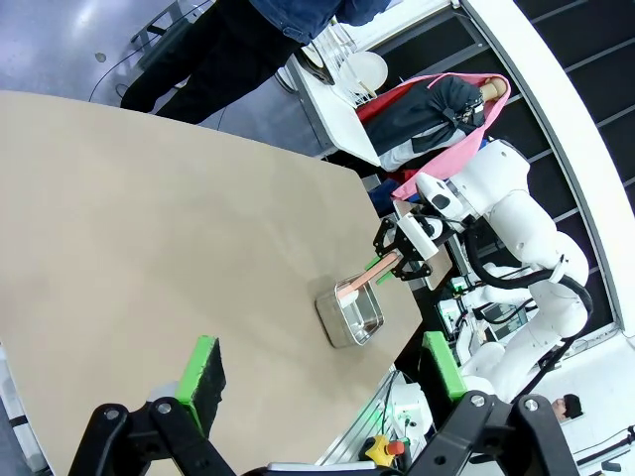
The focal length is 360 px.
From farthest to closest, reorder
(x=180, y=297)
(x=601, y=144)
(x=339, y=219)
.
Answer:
(x=601, y=144)
(x=339, y=219)
(x=180, y=297)

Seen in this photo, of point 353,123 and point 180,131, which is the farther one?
point 353,123

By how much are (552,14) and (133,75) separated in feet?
16.653

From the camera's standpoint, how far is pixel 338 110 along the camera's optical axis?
1545mm

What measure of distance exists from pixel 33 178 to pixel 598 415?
450.6cm

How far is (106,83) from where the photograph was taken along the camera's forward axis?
1495mm

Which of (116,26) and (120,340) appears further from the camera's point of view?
(116,26)

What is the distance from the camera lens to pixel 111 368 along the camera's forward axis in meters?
0.306

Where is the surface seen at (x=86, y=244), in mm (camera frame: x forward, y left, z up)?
(337, 250, -1)

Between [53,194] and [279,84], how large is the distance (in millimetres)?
3494

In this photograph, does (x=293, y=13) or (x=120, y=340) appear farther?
(x=293, y=13)

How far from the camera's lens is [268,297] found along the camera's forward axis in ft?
1.880

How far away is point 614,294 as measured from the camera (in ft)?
11.235

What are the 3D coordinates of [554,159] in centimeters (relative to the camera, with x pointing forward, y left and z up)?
(382.4, -303.0, 107.8)

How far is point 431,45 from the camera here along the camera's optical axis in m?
4.415

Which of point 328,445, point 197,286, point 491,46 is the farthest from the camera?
point 491,46

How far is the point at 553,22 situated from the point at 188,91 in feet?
16.289

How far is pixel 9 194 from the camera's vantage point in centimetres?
26.9

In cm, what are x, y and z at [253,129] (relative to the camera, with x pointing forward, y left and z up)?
(259.0, 47.5, 85.7)

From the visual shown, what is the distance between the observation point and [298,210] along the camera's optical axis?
30.70 inches

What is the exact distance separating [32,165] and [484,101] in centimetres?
216.8

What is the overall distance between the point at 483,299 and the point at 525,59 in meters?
3.604

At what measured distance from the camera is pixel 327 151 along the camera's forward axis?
1.534m
